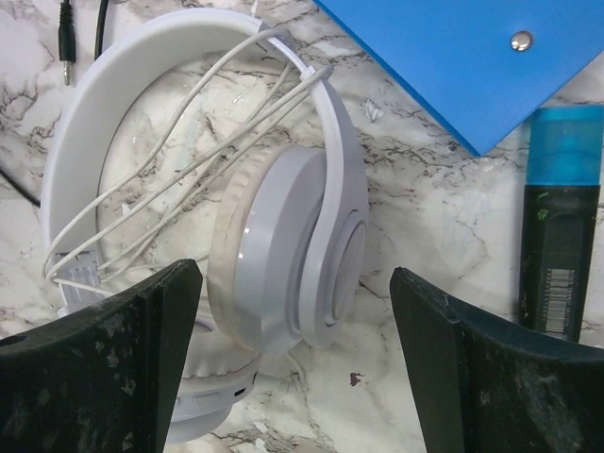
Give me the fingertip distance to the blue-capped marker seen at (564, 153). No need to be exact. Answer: 0.12 metres
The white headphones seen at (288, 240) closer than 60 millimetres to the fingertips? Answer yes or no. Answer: yes
